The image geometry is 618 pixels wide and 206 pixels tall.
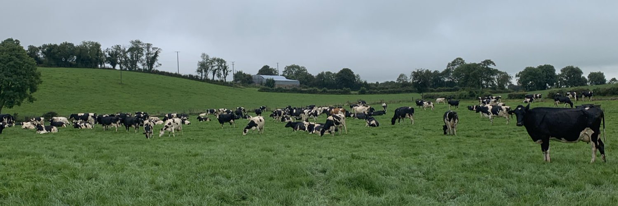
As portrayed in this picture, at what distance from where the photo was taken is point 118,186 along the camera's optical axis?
7.12 meters

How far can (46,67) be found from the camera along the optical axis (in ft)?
249

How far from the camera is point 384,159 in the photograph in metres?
10.6

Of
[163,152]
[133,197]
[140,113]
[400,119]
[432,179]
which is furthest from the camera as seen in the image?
[140,113]

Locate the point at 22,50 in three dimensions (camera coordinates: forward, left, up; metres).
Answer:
(40.91, 32.89, 5.97)

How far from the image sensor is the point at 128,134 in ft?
71.6

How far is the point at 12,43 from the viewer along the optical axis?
42938mm

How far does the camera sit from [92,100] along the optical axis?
178 ft

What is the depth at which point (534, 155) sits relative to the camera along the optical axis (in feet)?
35.0

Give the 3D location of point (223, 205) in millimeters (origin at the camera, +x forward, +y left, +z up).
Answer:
(6047, 1449, -1735)

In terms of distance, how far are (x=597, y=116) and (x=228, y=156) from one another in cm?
1034

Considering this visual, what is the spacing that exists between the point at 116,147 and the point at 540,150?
15736mm

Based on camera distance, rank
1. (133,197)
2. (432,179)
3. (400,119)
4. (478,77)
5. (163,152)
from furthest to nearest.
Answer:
1. (478,77)
2. (400,119)
3. (163,152)
4. (432,179)
5. (133,197)

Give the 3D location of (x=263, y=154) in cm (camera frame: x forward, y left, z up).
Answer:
(1197, 151, -173)

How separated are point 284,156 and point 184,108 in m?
44.2

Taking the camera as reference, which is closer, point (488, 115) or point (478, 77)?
point (488, 115)

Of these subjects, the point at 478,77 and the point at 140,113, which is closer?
the point at 140,113

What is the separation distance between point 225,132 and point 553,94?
4490 centimetres

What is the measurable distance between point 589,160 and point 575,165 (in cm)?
101

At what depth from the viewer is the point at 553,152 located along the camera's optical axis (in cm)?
1105

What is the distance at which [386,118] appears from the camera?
3034 cm

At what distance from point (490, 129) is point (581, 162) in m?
10.9
